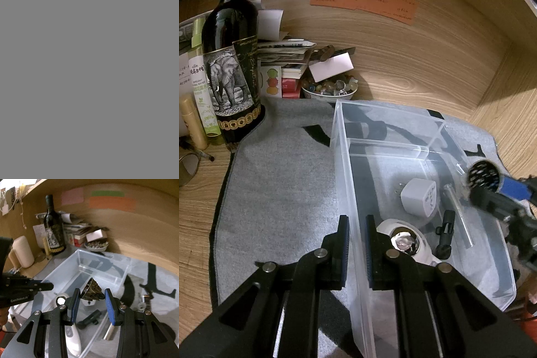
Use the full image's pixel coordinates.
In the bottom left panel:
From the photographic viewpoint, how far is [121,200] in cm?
24.4

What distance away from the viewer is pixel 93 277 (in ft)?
0.904

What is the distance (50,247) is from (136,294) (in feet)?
1.188

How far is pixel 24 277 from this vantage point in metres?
0.158

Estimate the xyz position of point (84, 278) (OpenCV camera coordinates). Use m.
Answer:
(-0.015, 0.032, 0.274)

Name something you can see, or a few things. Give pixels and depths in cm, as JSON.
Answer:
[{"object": "dark perforated metal cone", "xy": [92, 292], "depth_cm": 11.6}]

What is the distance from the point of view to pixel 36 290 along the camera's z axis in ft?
0.448

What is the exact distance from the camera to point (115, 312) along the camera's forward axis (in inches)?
2.67

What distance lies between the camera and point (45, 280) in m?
0.181

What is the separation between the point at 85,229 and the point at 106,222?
10.5 cm

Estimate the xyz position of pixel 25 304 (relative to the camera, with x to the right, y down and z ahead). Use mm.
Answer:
(-199, 109, 192)

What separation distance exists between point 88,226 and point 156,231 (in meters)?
0.300

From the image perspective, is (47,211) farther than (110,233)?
No

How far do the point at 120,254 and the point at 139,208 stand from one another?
0.227 metres

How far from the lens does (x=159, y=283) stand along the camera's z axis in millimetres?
229

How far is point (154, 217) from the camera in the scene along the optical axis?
0.708ft

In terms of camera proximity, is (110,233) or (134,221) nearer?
(134,221)
